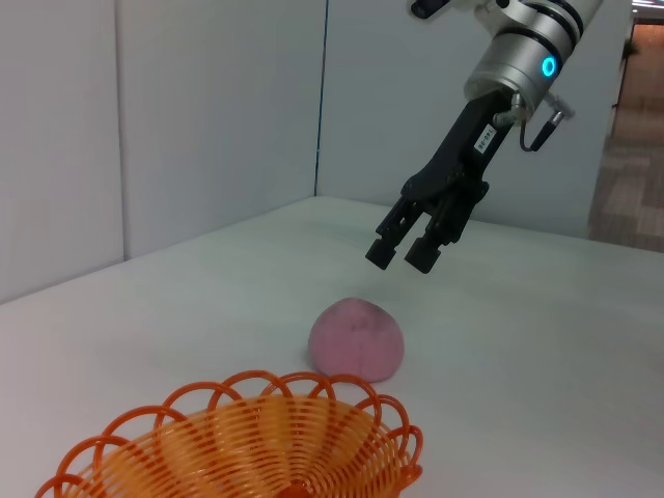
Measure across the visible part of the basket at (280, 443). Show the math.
Real span ≈ 14.1 cm
Opposite edges: (102, 434), (421, 434)
Apparent span = 421 - 102 = 319 px
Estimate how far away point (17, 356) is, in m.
0.42
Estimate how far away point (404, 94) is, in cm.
84.7
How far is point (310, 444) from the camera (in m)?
0.32
